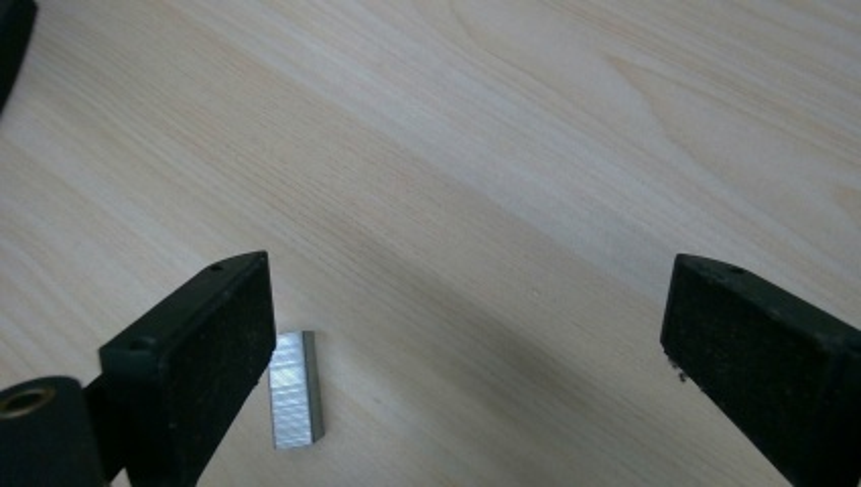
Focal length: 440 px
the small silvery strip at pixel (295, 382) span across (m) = 0.014
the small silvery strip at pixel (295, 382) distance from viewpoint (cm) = 13.5
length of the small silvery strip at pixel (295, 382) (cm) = 3.3
